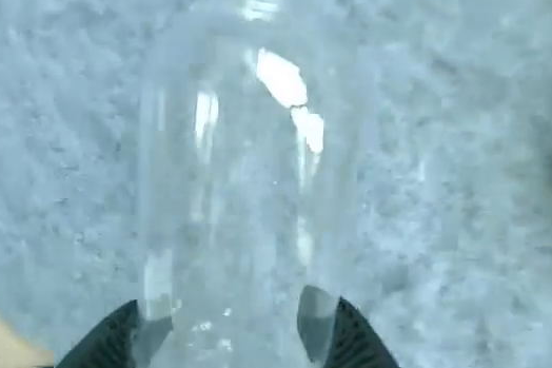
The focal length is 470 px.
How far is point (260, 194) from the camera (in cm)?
14.2
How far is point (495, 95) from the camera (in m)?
0.137
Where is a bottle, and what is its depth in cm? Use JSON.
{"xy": [252, 117], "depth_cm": 13.7}
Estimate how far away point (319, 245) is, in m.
0.149
